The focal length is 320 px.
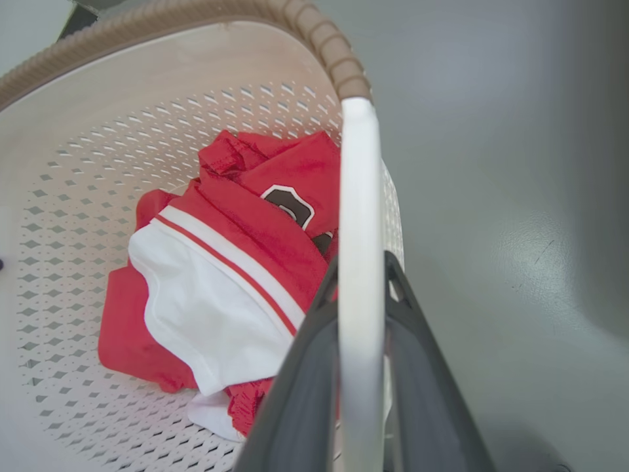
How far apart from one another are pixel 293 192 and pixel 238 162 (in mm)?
45

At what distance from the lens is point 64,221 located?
26.3 cm

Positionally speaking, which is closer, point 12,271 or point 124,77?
point 124,77

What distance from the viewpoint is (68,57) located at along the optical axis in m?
0.164

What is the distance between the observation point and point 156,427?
223 millimetres

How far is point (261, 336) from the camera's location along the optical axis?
7.17 inches

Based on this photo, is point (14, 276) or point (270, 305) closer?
point (270, 305)

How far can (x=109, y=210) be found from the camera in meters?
0.274

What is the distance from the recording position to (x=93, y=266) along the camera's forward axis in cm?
27.7

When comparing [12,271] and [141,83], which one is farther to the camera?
[12,271]

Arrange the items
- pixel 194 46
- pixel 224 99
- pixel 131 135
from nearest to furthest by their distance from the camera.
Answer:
pixel 194 46
pixel 224 99
pixel 131 135

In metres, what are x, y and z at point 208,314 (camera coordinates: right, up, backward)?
(-0.060, -0.045, -0.193)

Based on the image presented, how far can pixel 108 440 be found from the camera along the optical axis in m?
0.214

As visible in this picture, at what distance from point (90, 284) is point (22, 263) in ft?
0.149

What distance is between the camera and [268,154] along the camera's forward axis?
0.205 meters

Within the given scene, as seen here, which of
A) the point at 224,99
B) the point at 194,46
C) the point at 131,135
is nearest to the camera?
the point at 194,46

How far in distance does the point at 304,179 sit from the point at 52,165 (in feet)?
0.603

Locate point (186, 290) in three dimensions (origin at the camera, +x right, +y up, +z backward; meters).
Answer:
(-0.076, -0.033, -0.203)

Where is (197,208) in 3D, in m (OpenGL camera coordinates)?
(-0.072, 0.017, -0.211)

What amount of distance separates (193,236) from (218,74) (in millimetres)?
93

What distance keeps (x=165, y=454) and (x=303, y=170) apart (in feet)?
0.634

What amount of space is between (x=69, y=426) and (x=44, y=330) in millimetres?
75

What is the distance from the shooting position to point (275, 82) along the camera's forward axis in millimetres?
161
